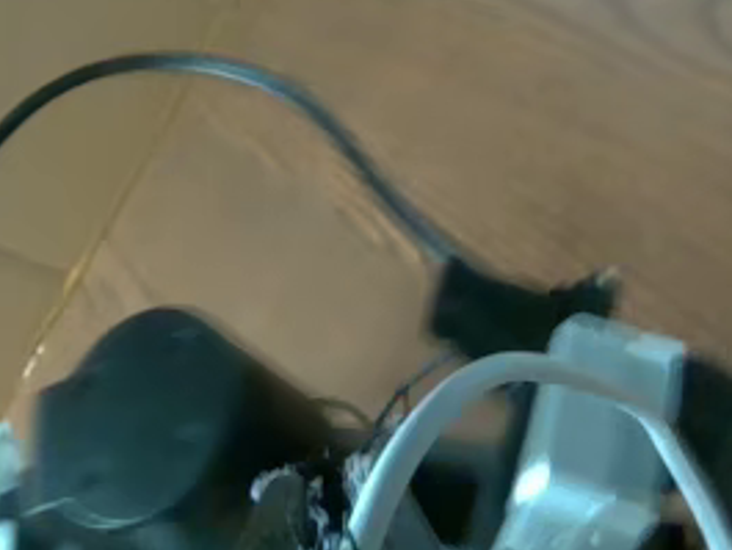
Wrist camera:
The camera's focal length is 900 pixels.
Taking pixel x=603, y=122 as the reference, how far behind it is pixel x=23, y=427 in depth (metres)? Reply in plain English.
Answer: Around 0.466 metres deeper.
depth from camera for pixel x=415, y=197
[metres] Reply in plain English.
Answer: That's 0.717 metres.
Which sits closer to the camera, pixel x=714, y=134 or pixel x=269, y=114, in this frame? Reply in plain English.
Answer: The nearer one is pixel x=714, y=134.
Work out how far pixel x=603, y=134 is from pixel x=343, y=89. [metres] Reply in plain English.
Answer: Around 0.302 metres, point to point.
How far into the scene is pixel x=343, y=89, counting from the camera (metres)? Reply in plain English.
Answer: Maybe 0.836 metres.
